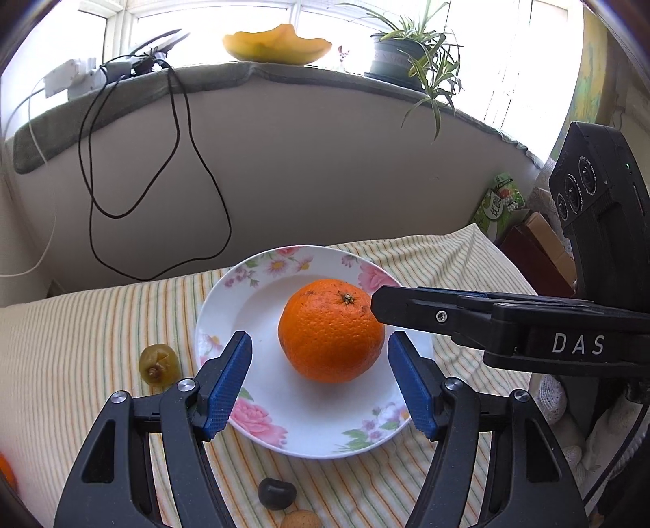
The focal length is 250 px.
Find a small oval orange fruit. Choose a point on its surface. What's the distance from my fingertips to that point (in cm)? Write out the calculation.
Where the fingertips would meet: pixel (320, 335), depth ≈ 13.1 cm
Small oval orange fruit: pixel (330, 334), depth ≈ 14.1 cm
Ahead = object depth − fingertip depth = 14.1 − 13.1 = 1.0 cm
Right of the fingertips ≈ 0.6 cm
Down from the fingertips ≈ 0.2 cm
Distance = √(ahead² + right² + down²) = √(1.0² + 0.6² + 0.2²) = 1.2 cm
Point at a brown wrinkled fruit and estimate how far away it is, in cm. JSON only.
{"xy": [159, 365], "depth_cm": 13.5}
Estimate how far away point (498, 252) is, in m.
0.341
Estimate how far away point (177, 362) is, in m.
0.152
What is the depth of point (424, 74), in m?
0.260
